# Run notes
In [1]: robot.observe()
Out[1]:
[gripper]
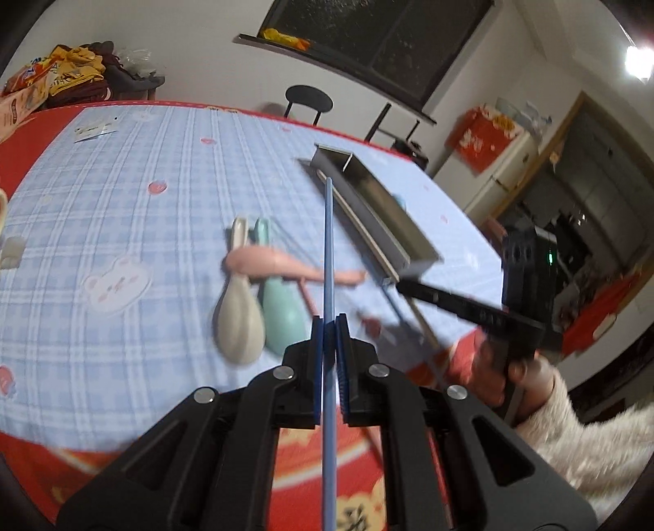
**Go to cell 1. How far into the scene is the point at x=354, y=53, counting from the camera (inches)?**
45 inches

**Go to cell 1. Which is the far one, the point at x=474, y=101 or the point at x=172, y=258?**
The point at x=474, y=101

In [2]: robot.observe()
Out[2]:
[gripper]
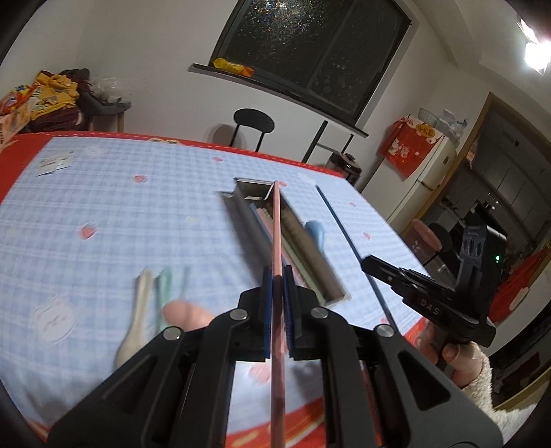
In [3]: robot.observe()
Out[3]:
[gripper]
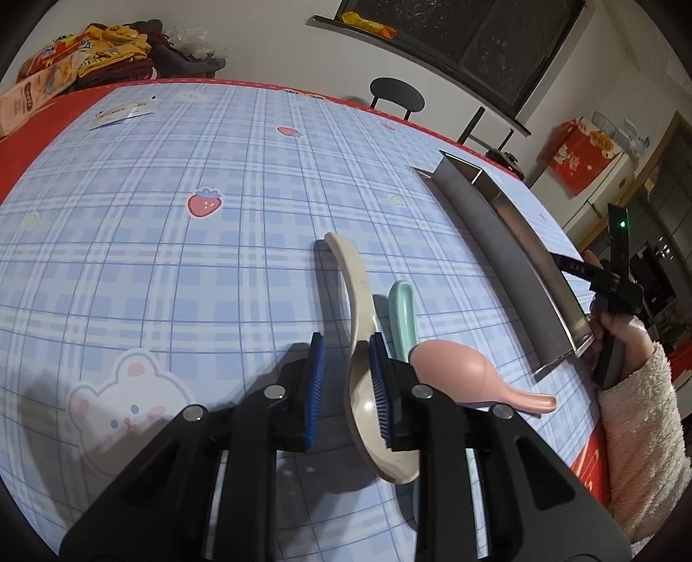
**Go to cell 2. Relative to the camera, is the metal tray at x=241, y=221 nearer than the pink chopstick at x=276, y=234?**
No

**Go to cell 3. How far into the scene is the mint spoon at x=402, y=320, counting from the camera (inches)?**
6 inches

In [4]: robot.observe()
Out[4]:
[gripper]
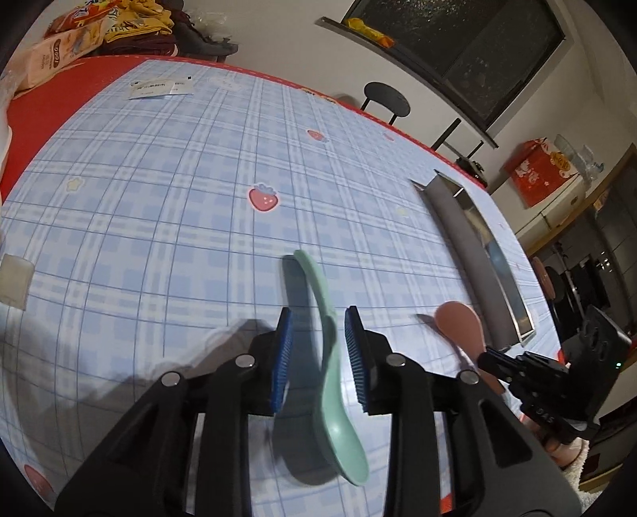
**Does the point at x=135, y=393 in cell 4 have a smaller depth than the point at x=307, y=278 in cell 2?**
Yes

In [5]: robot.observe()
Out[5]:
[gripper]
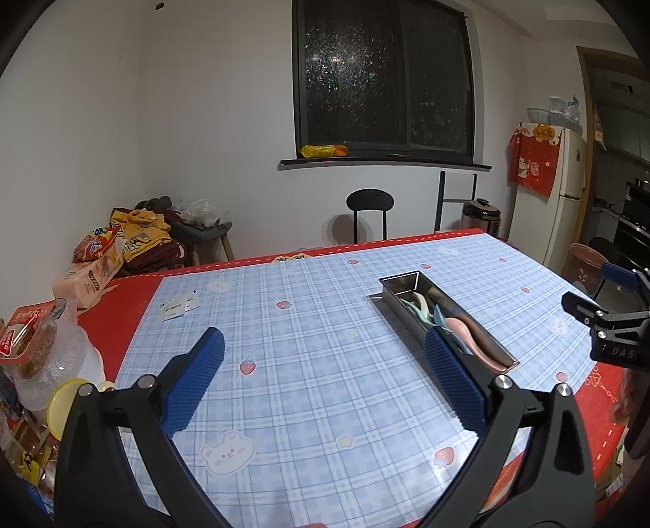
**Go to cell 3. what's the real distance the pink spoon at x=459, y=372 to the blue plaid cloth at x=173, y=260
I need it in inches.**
7 inches

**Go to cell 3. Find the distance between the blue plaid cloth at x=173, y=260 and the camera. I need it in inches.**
5 inches

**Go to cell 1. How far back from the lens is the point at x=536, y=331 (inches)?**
6 inches

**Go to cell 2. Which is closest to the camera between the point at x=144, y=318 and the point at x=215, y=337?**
The point at x=215, y=337

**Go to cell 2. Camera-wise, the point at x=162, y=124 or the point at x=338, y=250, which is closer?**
The point at x=338, y=250

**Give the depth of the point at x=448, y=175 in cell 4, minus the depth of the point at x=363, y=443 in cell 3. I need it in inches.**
17 inches

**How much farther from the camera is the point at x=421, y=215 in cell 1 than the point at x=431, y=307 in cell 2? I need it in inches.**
16 inches

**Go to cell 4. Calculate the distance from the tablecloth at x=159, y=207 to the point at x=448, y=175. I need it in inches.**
24 inches

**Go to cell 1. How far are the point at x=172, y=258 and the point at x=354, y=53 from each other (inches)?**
64 inches

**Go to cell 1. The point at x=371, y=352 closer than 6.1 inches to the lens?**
Yes

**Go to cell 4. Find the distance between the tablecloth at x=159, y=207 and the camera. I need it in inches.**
5 inches

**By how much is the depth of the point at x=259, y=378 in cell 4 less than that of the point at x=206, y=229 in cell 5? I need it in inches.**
37 inches

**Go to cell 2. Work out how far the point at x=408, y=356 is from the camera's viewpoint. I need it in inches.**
2 inches

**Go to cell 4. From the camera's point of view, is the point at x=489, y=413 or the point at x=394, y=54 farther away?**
The point at x=394, y=54

